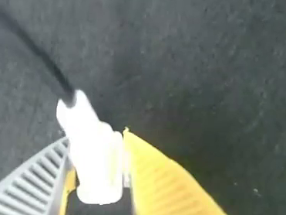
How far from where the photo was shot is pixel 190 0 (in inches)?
4.06

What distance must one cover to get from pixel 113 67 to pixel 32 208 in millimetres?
46

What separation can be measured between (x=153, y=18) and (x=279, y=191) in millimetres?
79

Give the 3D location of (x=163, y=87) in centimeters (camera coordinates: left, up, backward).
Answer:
(-0.6, 0.6, -11.2)

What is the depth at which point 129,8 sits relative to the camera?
0.10 m

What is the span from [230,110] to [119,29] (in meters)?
0.05

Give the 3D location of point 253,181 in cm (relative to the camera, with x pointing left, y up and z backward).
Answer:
(-3.9, -2.6, -13.1)

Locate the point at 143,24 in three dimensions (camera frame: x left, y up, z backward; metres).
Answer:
(0.000, 0.024, -0.103)

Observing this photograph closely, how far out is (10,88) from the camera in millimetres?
105

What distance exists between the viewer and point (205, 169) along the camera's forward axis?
12.7 centimetres

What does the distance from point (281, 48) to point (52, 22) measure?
0.231 ft

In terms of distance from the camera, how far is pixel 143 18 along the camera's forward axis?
0.10 metres

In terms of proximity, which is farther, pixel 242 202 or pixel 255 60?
pixel 242 202

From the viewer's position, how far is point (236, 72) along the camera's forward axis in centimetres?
11.4

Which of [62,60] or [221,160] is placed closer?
[62,60]

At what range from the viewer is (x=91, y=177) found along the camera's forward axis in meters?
0.12

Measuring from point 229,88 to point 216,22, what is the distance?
0.02m

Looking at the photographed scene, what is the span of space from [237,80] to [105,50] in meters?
0.04

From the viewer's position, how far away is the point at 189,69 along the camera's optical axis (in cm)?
11.1

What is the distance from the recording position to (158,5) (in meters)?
0.10
